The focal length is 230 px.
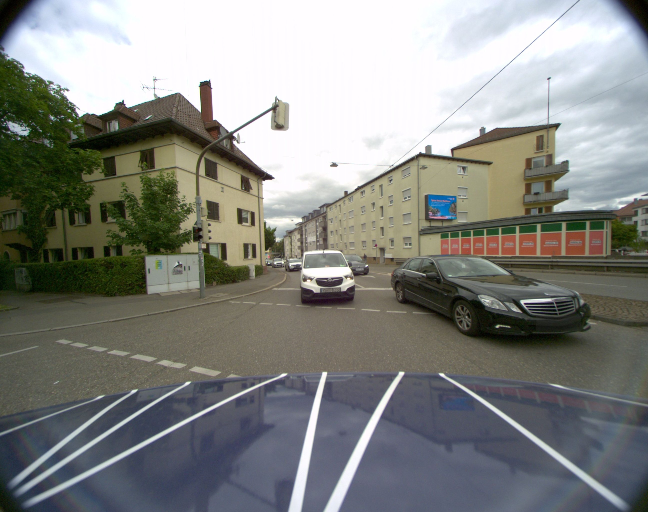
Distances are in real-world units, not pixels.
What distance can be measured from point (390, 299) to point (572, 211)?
16.0 m

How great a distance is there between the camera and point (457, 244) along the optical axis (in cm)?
2128

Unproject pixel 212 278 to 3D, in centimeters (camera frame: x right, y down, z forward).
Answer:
(-591, 104, 1195)

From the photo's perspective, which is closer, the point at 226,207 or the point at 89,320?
the point at 89,320

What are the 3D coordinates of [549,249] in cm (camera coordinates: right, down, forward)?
(1495, -61, 1517)

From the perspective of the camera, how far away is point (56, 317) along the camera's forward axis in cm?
715

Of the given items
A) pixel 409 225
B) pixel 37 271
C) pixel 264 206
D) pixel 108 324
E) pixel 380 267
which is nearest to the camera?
pixel 108 324

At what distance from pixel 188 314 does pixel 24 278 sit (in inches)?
594

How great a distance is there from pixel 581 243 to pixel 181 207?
2372 cm

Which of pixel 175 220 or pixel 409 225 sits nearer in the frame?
pixel 175 220

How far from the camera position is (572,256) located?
48.1ft

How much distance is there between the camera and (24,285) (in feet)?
44.9

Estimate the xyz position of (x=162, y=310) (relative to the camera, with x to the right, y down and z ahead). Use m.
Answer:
(-5.53, 1.76, 7.73)

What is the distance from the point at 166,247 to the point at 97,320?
5.05 metres

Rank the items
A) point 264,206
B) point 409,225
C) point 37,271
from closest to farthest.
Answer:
1. point 37,271
2. point 264,206
3. point 409,225

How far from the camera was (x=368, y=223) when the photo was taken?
121 ft

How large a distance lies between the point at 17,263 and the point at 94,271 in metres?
15.0

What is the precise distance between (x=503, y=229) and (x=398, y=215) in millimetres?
13178

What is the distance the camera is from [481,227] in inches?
742

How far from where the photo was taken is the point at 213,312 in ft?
24.2

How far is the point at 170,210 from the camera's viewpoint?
11.5 metres

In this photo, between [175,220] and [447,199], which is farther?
[447,199]

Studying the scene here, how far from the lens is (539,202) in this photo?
26.2m
